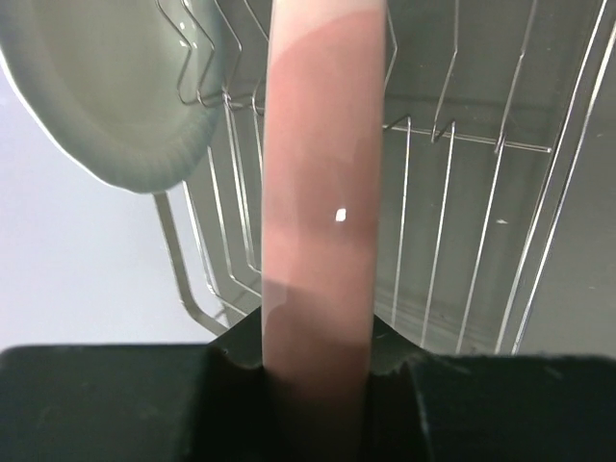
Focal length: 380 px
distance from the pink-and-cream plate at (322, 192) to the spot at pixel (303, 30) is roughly 2.5 centimetres
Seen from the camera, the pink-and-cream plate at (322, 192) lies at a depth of 5.9 centimetres.
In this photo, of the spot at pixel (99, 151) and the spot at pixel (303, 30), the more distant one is the spot at pixel (99, 151).
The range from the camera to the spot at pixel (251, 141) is 39.2 centimetres.
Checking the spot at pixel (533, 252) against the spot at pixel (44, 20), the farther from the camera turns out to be the spot at pixel (533, 252).
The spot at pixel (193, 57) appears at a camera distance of 27.4 centimetres.
